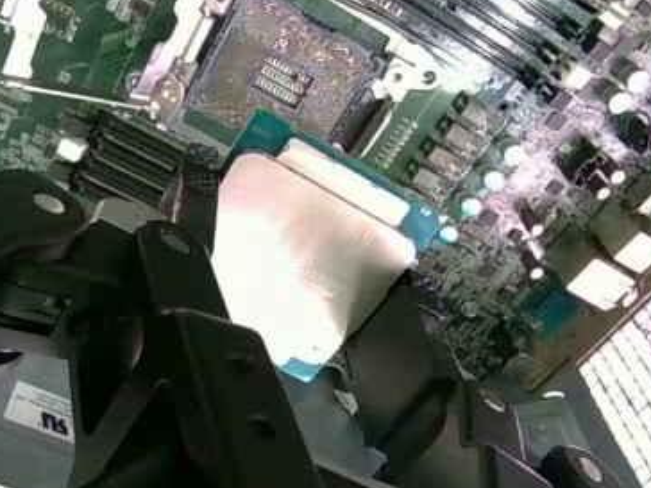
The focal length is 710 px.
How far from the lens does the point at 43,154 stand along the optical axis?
0.28 metres

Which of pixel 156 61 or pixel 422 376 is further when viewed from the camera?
pixel 156 61

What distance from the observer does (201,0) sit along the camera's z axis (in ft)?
0.82

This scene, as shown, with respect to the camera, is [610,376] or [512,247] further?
[512,247]

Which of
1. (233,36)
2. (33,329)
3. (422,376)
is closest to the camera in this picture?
(33,329)

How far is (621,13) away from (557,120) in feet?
0.17

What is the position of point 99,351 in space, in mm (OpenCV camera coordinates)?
(-34, 16, 104)

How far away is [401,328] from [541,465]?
4.0cm

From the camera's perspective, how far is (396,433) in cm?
13.1

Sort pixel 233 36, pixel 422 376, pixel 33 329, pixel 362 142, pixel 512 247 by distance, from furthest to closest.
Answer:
1. pixel 512 247
2. pixel 362 142
3. pixel 233 36
4. pixel 422 376
5. pixel 33 329

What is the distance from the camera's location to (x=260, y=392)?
3.18 inches

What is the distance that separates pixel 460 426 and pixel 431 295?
0.04m

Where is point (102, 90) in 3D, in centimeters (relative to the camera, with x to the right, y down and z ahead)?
(-8.5, -5.9, 26.7)

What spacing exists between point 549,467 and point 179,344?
65mm

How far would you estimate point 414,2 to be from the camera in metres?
0.26

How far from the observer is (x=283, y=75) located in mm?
267

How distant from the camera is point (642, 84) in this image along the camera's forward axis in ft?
0.91

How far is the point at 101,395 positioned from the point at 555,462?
71 mm

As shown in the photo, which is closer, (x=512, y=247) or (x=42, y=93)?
(x=42, y=93)

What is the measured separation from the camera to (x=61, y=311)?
9.9 cm

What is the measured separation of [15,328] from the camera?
97 millimetres

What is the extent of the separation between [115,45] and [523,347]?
21.4 centimetres

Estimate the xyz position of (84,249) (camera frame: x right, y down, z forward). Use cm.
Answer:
(-3.6, 0.1, 10.3)
